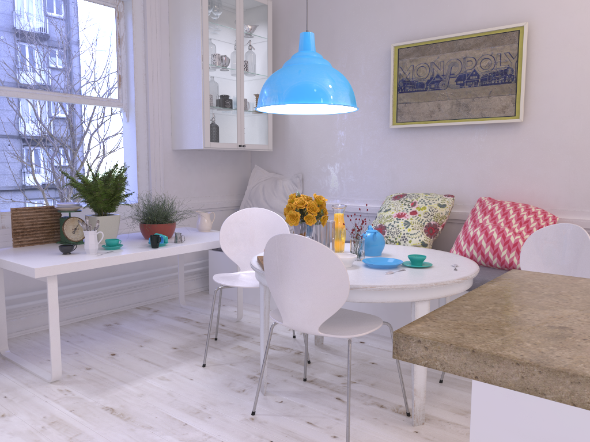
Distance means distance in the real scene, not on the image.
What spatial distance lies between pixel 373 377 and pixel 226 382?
2.52 feet

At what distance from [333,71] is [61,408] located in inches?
81.9

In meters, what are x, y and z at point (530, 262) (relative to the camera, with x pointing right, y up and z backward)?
(1.17, -0.21, -2.55)

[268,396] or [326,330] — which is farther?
[268,396]

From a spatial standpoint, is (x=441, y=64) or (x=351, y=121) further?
(x=351, y=121)

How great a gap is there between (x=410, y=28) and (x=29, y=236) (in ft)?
9.86

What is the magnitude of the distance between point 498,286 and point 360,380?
166 cm

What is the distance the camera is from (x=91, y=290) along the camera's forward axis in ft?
12.1

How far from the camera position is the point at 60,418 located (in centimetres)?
224

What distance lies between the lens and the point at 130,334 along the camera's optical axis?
11.0 ft

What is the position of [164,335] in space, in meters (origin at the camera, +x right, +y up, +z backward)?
(-0.85, -0.75, -3.35)

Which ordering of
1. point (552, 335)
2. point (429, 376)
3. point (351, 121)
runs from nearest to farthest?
point (552, 335), point (429, 376), point (351, 121)

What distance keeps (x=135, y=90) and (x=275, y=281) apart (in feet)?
8.27

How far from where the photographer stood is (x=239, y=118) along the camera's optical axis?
427 centimetres

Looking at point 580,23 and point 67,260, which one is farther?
point 580,23

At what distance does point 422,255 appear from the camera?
2482 millimetres

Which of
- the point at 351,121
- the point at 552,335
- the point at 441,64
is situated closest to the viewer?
the point at 552,335

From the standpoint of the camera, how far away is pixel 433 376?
2708 millimetres

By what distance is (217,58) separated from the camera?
159 inches

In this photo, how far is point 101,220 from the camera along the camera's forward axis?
3.15 m

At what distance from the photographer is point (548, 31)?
3.25m

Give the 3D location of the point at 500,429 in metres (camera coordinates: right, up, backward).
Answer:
(0.30, -0.30, -0.73)

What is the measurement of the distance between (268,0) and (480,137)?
2.20m
